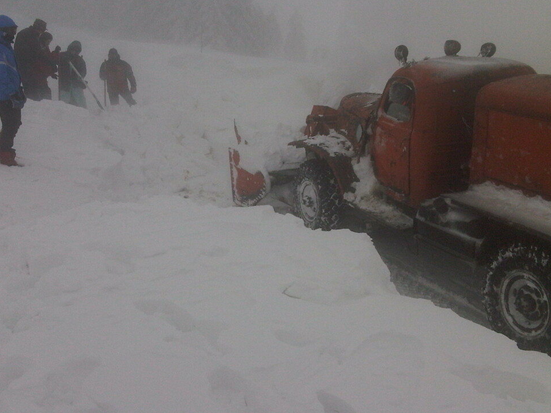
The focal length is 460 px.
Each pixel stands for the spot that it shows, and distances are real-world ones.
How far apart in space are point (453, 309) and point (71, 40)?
45.7m

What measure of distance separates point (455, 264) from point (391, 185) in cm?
102

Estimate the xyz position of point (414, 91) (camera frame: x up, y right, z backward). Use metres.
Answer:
(1.11, 1.34, -4.44)

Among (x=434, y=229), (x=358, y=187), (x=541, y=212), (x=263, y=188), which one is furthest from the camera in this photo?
(x=263, y=188)

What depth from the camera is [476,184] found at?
13.1ft

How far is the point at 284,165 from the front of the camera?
256 inches

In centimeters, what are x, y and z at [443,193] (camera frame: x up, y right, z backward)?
(12, 157, -429)

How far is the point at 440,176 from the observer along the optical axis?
4.38m

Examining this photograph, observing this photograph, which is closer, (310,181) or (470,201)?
(470,201)

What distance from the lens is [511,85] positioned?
3.73 metres

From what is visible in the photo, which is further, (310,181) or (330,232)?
(310,181)

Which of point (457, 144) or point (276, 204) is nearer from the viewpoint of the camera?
point (457, 144)

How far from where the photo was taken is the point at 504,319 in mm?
3494

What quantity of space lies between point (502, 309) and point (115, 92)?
38.9 feet

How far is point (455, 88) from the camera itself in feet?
13.9

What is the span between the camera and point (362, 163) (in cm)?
532

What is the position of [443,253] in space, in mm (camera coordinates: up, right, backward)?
(-441, 1565, -4269)

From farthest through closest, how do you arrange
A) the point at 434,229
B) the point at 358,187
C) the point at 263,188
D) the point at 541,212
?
the point at 263,188, the point at 358,187, the point at 434,229, the point at 541,212

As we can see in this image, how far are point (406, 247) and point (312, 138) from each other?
186 cm

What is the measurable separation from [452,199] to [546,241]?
83cm

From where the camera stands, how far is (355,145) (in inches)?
220

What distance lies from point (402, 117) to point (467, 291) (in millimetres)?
1803
